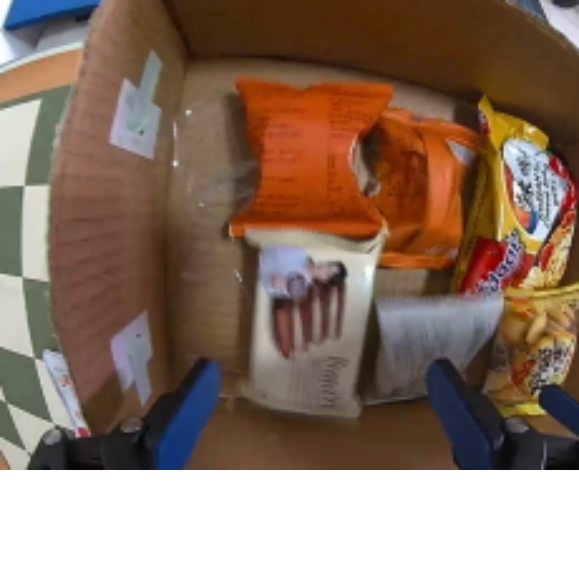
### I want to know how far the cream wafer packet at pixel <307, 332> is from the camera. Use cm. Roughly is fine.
16 centimetres

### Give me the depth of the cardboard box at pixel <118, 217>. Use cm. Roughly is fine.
12 centimetres

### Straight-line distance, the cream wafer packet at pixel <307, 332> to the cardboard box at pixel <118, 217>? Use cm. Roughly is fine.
11 centimetres

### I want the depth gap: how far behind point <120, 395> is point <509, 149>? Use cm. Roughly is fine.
5 centimetres

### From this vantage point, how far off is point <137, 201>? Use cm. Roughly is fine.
14 centimetres

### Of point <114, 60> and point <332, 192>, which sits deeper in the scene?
point <332, 192>

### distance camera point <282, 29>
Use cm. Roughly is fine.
14 centimetres

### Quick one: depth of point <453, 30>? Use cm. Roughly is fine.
11 centimetres

